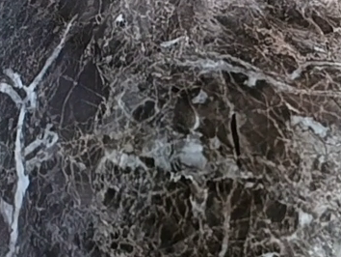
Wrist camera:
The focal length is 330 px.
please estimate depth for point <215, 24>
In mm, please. Roughly 146 mm.
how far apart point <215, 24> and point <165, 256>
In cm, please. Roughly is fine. Roughly 10 cm in a straight line.
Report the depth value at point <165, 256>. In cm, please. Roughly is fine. About 13 cm.
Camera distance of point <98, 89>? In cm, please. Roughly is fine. The depth is 15 cm.
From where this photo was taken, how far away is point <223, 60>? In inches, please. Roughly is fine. 6 in or so.
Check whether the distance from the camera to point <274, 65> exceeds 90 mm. yes
